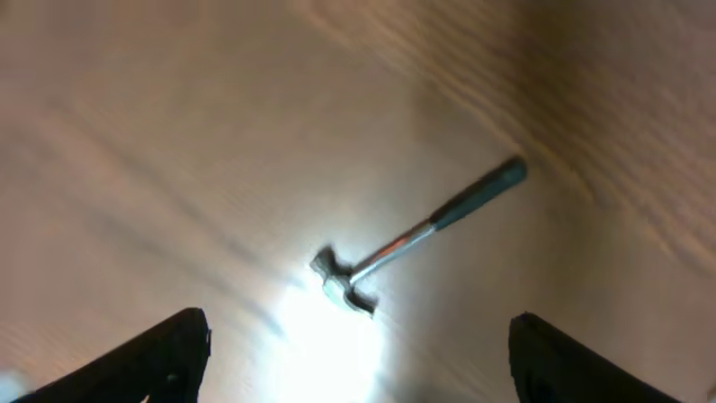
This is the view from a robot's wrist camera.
Point (x=158, y=44) from the hammer at (x=414, y=242), distance, in centimeters? A rough figure will do.
=> 27
The hammer at (x=414, y=242) — depth, in centimeters? A rough figure will do.
=> 29
What's the distance from my viewpoint to point (x=564, y=74), in centimeters? A rough figure will do.
=> 27
What's the distance to point (x=502, y=69) from the camera position, in centimeters? A rough figure will do.
=> 27
Find the distance between point (x=575, y=150) and point (x=564, y=74). Measure in centimeters. A rough figure will do.
=> 6
I want to know how far point (x=383, y=239) is from the camera. Measure in centimeters. A rough figure will do.
=> 30
What distance separates point (x=225, y=343) from the camera, in centimeters? A rough figure will do.
=> 32
depth of point (x=158, y=44)
Measure in centimeters. A rough figure will do.
=> 30
